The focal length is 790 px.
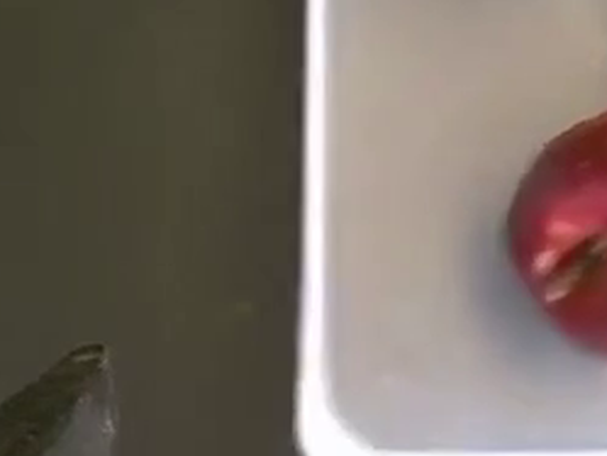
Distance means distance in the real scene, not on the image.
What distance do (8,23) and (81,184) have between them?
56mm

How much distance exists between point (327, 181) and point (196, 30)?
0.063m

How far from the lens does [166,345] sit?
229 millimetres

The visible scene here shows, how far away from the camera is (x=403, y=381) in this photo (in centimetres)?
22.3

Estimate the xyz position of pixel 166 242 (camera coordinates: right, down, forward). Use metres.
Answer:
(-0.039, 0.005, 0.236)

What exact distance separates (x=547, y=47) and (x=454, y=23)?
0.030m

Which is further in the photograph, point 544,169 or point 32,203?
point 32,203

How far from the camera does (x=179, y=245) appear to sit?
236 mm

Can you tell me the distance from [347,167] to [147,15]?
78 mm

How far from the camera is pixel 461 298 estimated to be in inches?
9.03

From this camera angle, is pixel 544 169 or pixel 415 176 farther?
pixel 415 176

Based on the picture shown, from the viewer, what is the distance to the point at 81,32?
25.0 cm

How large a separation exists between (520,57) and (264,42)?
79 mm

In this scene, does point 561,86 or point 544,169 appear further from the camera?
point 561,86

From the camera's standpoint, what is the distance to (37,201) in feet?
0.783

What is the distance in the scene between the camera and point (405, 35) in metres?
0.248

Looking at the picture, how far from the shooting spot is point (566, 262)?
0.191 meters

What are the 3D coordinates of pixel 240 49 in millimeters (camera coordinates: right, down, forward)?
(-19, -54, 249)

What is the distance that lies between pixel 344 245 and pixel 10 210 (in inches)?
3.85

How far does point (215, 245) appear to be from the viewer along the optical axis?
0.773 ft

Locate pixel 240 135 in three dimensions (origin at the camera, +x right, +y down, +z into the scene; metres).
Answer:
(-0.019, -0.027, 0.243)
